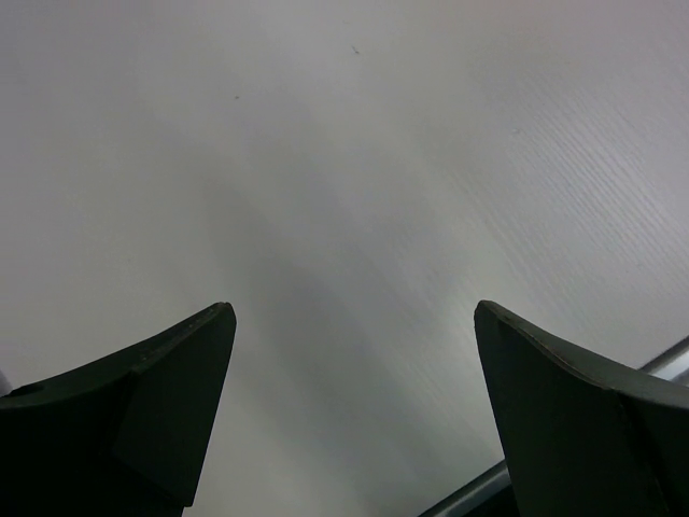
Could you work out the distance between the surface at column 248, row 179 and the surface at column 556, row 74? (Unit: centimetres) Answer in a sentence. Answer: The surface at column 248, row 179 and the surface at column 556, row 74 are 20.8 centimetres apart.
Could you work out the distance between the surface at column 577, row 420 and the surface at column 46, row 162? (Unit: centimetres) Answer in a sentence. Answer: The surface at column 577, row 420 and the surface at column 46, row 162 are 36.0 centimetres apart.
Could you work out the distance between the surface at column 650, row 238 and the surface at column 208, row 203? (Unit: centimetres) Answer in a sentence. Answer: The surface at column 650, row 238 and the surface at column 208, row 203 are 28.6 centimetres apart.
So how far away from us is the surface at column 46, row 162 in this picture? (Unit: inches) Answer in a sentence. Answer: Along the camera's viewing axis, the surface at column 46, row 162 is 11.9 inches out.
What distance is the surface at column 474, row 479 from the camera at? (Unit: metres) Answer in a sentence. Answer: Seen from the camera, the surface at column 474, row 479 lies at a depth of 0.275 metres.
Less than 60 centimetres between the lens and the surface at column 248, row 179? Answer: Yes
